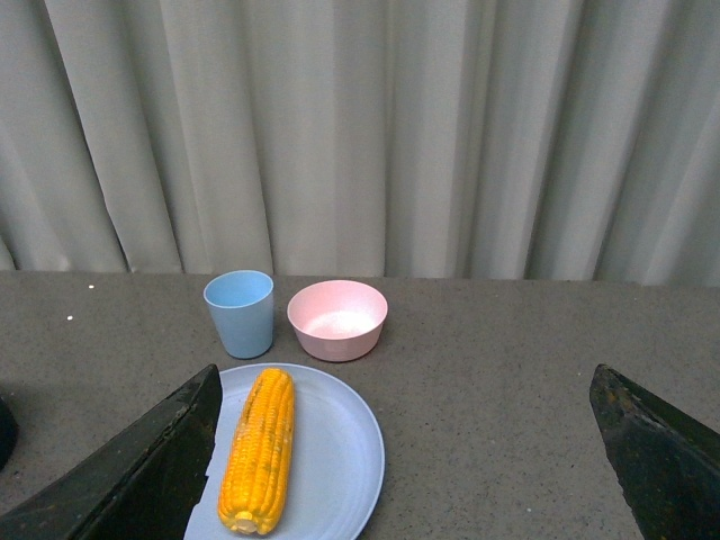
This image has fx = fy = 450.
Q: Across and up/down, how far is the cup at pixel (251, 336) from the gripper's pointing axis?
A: left 5.2 in; down 9.6 in
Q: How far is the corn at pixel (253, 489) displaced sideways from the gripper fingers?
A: left 3.4 in
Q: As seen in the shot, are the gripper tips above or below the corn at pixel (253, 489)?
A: above
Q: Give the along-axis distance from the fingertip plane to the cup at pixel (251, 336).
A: 12.9 in
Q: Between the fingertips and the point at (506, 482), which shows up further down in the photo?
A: the point at (506, 482)
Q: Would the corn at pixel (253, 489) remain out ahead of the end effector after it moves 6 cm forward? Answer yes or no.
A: yes
